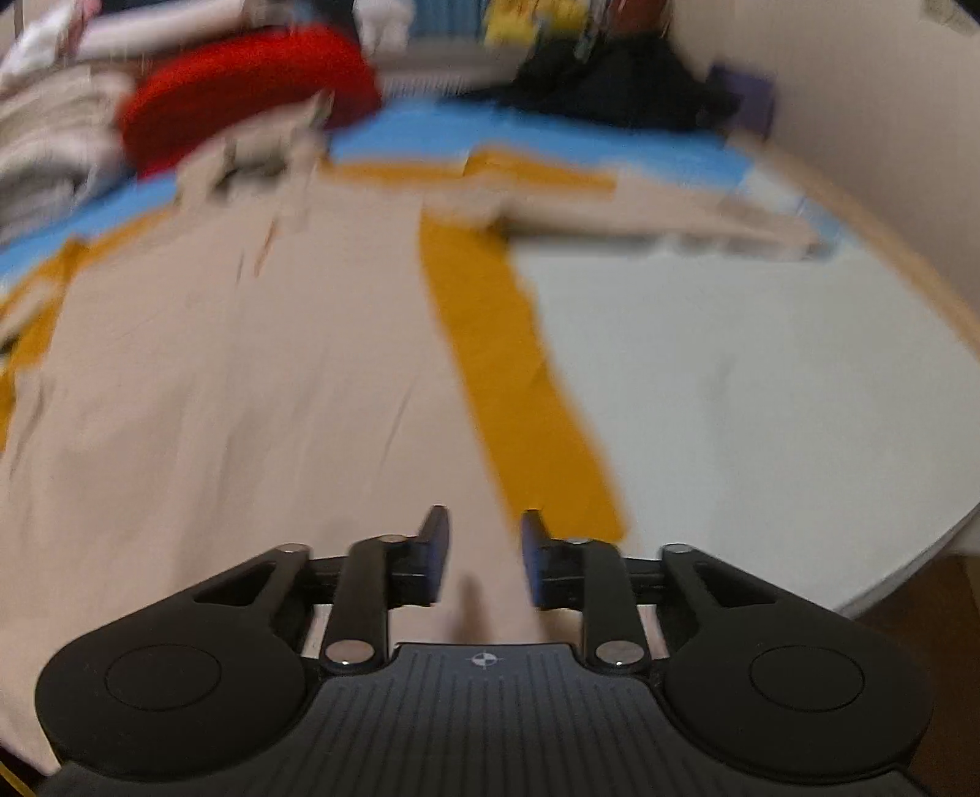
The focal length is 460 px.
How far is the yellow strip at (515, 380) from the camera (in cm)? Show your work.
True size ≈ 5.7 cm
Edges: (467, 401), (548, 366)
Size in the image = √((548 - 467)² + (401 - 366)²) = 88 px
Distance = focal length · true size / size in the image = 460 · 5.7 / 88 = 29.8 cm
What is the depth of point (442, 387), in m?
0.29
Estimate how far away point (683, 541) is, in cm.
22.6
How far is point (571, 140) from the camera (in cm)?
71.0
